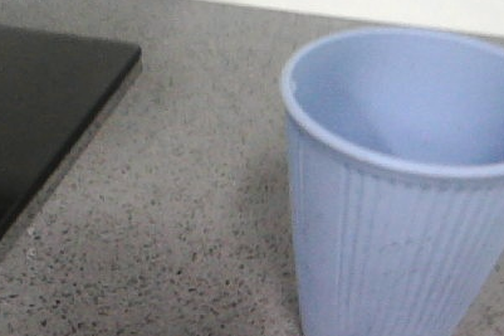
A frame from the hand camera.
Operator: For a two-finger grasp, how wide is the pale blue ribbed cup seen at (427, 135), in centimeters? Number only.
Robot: 7.2
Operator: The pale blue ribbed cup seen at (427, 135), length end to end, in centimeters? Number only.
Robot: 10.9
